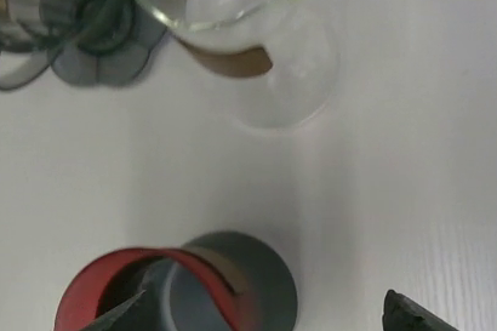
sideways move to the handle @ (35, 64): Left: 17 centimetres.
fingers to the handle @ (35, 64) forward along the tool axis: 23 centimetres.
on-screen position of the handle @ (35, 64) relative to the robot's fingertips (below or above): Above.
